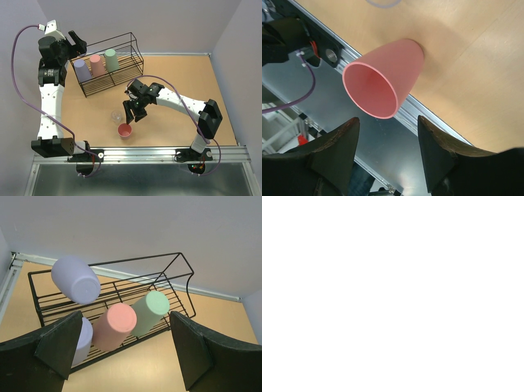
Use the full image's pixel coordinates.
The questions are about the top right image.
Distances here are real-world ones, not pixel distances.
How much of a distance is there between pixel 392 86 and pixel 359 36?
0.538 ft

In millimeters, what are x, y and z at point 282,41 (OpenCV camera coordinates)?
(-197, -102, 283)

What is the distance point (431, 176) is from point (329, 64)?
34.9cm

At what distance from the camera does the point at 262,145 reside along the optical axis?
58.42 inches

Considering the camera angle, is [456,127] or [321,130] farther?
[321,130]

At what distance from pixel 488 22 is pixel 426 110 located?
17.1 cm

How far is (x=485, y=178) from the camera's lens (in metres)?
0.045

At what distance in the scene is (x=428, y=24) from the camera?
20.5 cm

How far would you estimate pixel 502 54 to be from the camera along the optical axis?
0.183 m

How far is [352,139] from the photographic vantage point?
0.126 m

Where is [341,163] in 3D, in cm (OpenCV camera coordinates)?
(-3.2, 3.9, 9.8)

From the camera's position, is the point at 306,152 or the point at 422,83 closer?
the point at 306,152

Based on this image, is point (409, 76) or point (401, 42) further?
point (401, 42)

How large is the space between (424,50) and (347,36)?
0.480ft

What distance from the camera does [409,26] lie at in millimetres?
218

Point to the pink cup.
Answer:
[385, 81]

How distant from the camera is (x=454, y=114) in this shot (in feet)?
0.901

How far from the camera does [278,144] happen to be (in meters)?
1.673
